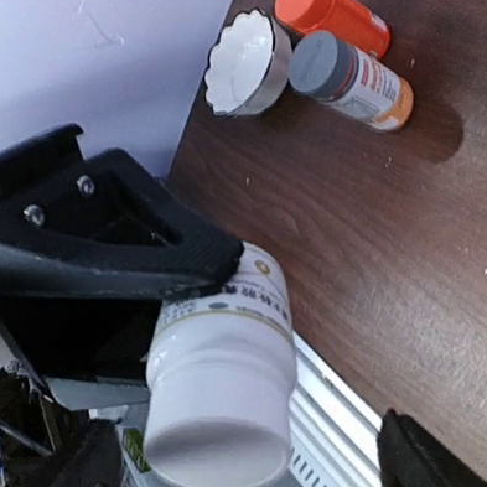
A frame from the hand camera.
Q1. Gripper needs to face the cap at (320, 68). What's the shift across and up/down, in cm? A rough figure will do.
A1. Right: 5 cm and up: 7 cm.

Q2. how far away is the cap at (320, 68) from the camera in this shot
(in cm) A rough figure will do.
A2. 29 cm.

